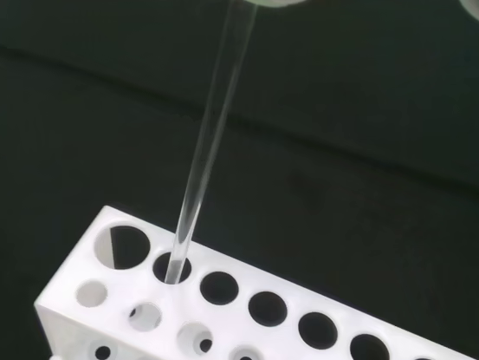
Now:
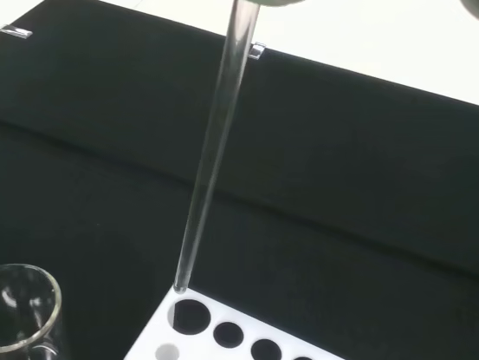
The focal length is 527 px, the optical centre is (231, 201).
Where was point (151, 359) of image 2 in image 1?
[70, 301]
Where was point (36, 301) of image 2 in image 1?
out of view
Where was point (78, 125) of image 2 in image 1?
[3, 21]
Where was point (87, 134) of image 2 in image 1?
[13, 32]
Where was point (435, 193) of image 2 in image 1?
[428, 96]
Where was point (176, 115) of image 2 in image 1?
[123, 9]
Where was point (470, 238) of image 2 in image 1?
[467, 146]
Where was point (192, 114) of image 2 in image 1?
[144, 8]
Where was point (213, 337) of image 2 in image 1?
[152, 270]
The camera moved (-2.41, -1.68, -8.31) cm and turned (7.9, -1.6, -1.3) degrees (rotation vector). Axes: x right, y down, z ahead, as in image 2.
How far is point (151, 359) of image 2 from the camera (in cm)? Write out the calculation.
In image 1: (70, 301)
Lens distortion: small
Without the rotation = (70, 301) rotated by (-7.9, 1.6, 1.3) degrees = (77, 374)
Disparity in x = 77 - 151 = -74 px
Pixels from centre = 77 - 231 = -154 px
Depth = (focal length × move right - pixels from centre × move ahead) / disparity = (527 × (-2.41) - (-154) × (-8.31)) / (-74) = (-1270.07 - 1279.74) / (-74) = -2549.81 / (-74) = 34.5 cm
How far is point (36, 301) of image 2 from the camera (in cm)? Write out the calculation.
In image 1: out of view, so can't triangulate
Depth ≈ 38.1 cm
